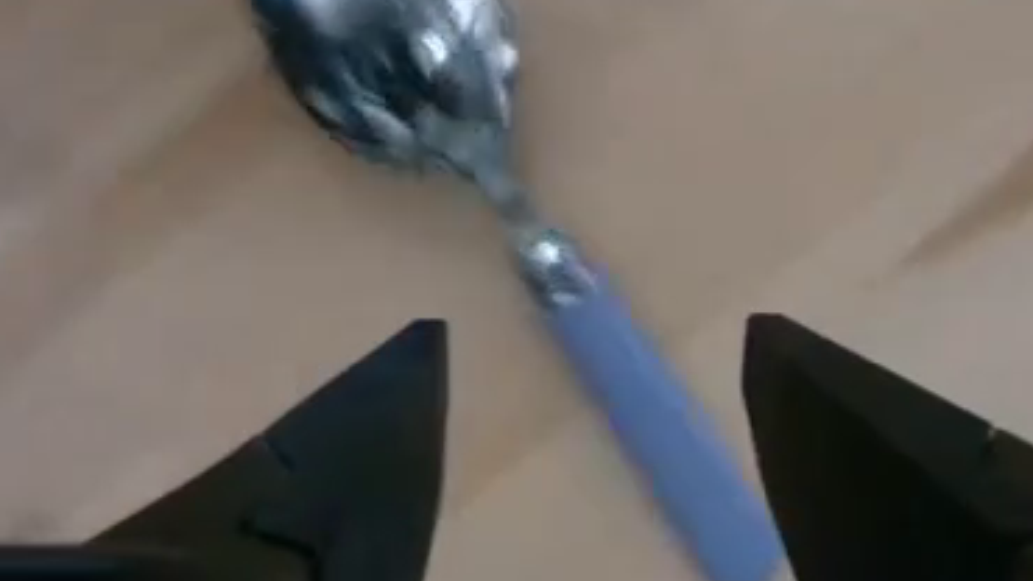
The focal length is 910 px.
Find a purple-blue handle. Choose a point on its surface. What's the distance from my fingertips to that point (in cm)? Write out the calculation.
Where the fingertips would meet: pixel (609, 363), depth ≈ 11.0 cm
Purple-blue handle: pixel (663, 431), depth ≈ 17.7 cm
Forward = object depth - fingertip depth = 17.7 - 11.0 = 6.7 cm
Right of the fingertips ≈ 1.7 cm
Down from the fingertips ≈ 2.5 cm
Straight-line distance = sqrt(forward^2 + right^2 + down^2) = sqrt(6.7^2 + 1.7^2 + 2.5^2) = 7.4 cm
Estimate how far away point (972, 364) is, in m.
0.20
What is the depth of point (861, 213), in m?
0.18
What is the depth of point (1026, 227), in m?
0.19
